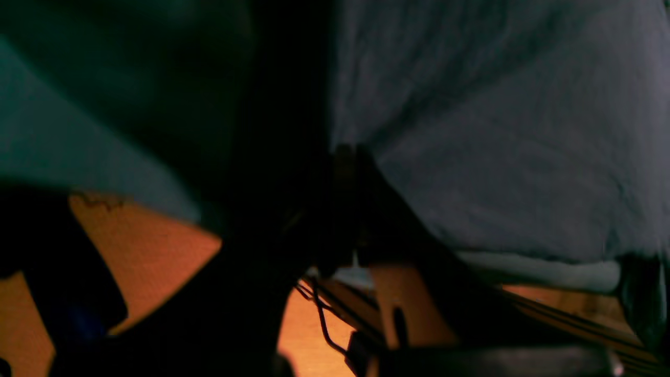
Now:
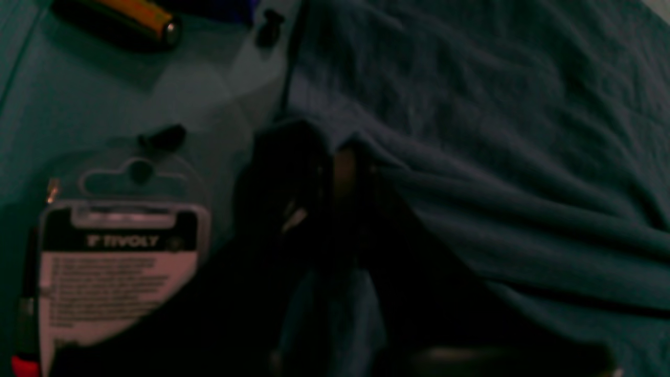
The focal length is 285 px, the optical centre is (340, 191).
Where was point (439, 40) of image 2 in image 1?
out of view
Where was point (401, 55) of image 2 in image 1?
out of view
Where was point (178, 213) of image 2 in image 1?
moved
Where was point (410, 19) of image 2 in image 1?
out of view
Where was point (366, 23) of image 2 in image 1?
out of view
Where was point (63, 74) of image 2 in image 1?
out of view
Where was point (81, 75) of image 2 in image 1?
out of view
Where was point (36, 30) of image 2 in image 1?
out of view
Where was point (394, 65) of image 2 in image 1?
out of view
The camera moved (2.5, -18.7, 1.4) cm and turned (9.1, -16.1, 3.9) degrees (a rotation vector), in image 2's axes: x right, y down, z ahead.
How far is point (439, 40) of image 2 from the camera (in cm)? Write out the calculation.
In image 1: out of view, so can't triangulate
Depth ≈ 14.9 cm
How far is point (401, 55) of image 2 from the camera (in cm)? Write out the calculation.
In image 1: out of view, so can't triangulate
Depth ≈ 14.2 cm
